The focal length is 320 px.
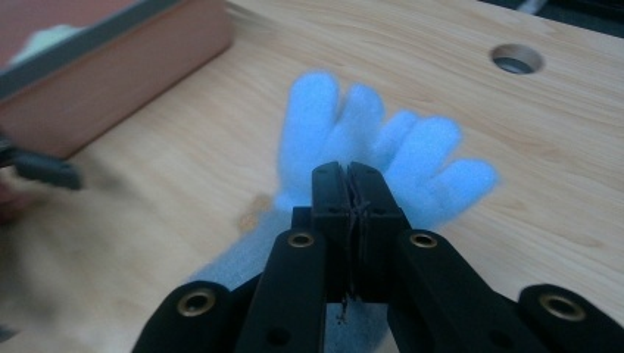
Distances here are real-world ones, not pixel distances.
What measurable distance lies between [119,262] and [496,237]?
266 millimetres

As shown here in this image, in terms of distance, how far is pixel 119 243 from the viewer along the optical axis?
0.777ft

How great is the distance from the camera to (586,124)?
10.57 inches

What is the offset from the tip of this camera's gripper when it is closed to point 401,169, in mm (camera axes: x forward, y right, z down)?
(6, 24, -9)

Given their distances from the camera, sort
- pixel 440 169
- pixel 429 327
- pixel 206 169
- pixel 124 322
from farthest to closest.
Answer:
pixel 206 169 > pixel 124 322 > pixel 440 169 > pixel 429 327

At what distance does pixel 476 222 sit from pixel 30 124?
343 millimetres

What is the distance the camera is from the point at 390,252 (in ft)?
0.25

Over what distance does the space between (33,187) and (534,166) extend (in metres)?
0.41

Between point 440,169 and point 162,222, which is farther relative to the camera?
point 162,222

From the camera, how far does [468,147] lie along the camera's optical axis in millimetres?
263

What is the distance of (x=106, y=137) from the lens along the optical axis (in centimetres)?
29.8

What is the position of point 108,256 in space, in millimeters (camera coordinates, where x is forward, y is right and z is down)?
(231, -148, 59)

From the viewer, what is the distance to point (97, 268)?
8.93 inches

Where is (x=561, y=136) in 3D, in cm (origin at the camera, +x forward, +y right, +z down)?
(26.4, 20.8, -3.3)

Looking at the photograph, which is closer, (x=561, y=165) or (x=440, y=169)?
(x=440, y=169)

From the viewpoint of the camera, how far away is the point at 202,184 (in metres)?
0.26

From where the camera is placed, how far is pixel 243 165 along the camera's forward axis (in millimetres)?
269

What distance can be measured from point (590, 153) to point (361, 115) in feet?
0.77

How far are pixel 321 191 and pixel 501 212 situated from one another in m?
0.20

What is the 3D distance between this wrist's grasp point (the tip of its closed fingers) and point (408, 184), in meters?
0.03

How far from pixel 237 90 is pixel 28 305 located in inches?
9.27

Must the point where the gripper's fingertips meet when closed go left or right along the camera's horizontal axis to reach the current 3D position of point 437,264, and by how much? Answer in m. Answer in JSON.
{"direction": "right", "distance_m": 0.017}

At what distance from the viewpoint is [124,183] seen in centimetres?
26.7

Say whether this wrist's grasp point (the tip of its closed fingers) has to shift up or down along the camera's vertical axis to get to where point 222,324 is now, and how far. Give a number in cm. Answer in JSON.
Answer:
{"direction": "down", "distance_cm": 1.8}

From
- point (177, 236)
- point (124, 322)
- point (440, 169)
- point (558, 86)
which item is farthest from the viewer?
point (558, 86)

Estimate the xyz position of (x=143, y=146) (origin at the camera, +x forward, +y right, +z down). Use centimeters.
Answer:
(28.9, -15.2, -2.7)
